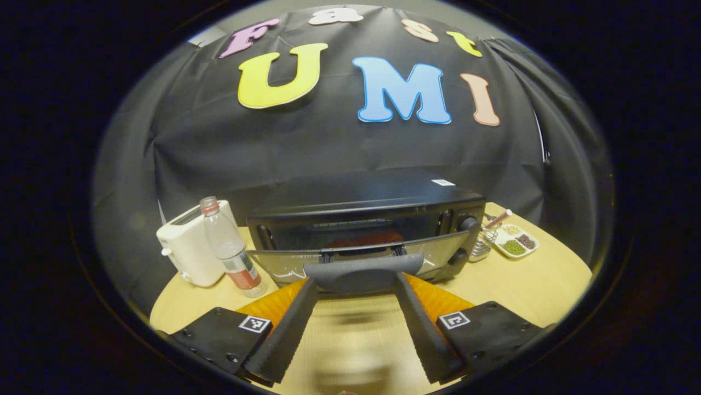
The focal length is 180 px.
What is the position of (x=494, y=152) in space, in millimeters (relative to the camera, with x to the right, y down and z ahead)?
(659, -250, 568)

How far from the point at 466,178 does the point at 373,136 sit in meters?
0.423

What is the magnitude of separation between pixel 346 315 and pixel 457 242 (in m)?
0.198

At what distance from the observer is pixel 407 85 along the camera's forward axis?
1.548ft

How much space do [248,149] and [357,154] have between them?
361mm

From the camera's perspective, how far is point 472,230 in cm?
19.3

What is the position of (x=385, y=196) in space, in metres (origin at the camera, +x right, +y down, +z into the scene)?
(0.045, -0.006, 0.223)

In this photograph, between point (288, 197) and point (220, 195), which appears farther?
point (220, 195)

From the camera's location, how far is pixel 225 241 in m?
0.215

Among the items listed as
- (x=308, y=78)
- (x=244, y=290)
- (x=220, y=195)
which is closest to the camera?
(x=244, y=290)

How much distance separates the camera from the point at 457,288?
22.5 cm

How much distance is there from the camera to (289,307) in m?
0.087

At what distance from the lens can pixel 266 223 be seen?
19.5cm

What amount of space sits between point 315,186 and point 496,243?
433mm

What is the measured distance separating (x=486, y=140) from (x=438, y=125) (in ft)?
0.901

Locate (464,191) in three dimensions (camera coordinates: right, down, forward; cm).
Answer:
(16.8, -1.6, 21.8)

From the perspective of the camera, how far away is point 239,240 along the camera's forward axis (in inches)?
9.37

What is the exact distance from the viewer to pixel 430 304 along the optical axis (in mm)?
83

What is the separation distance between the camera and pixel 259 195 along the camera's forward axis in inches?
21.22

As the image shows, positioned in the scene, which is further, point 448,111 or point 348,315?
point 448,111

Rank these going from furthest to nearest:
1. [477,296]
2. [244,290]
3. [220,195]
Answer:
[220,195]
[244,290]
[477,296]

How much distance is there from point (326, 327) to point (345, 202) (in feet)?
0.687

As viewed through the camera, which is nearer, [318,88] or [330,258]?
[330,258]
